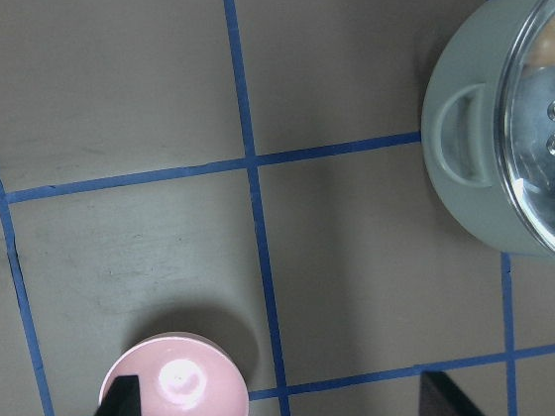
For the lid, what's the left/right correction for the gripper?
The horizontal offset in the image from the tool tip to the lid is 18.7cm to the right.
Tell me the gap between the fingertips and the small pink bowl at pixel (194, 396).
Straight-line range from the fingertips to the small pink bowl: 33.0cm.
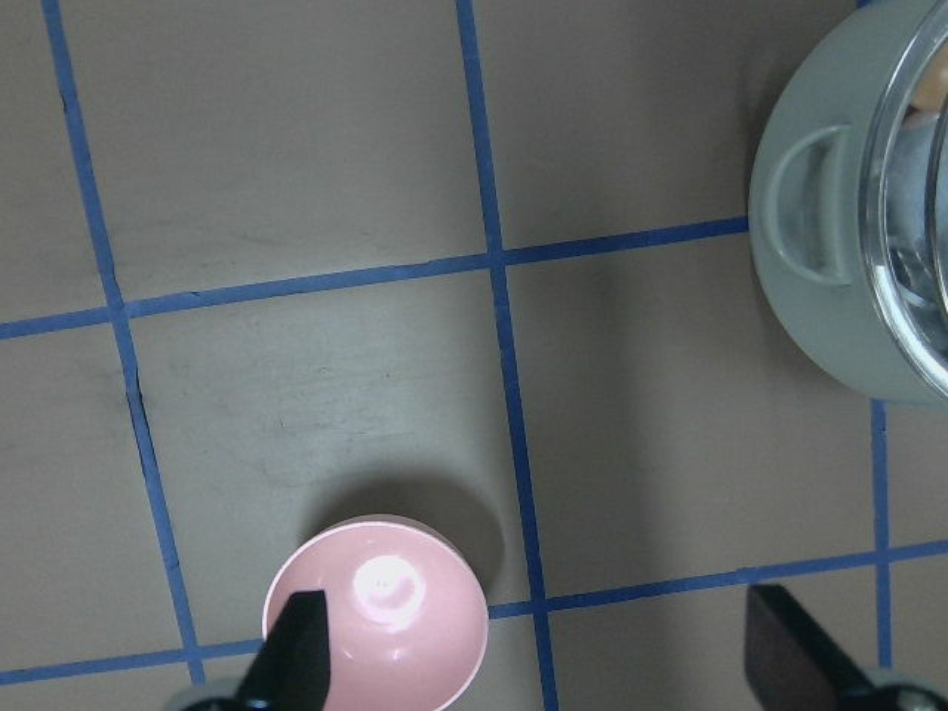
For the tan egg, what's the left/right correction for the gripper?
The horizontal offset in the image from the tool tip to the tan egg is 19.9cm to the right.
Tell me the gap between the fingertips and the small pink bowl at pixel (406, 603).
Straight-line range from the fingertips to the small pink bowl: 32.3cm.
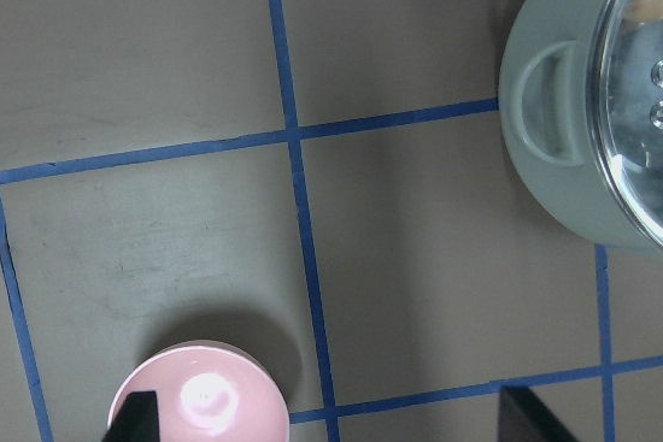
For the tan egg, what's the left/right correction for the gripper?
The horizontal offset in the image from the tool tip to the tan egg is 19.4cm to the right.
Tell me the gap between the fingertips and the small pink bowl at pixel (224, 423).
Straight-line range from the fingertips to the small pink bowl: 33.3cm.
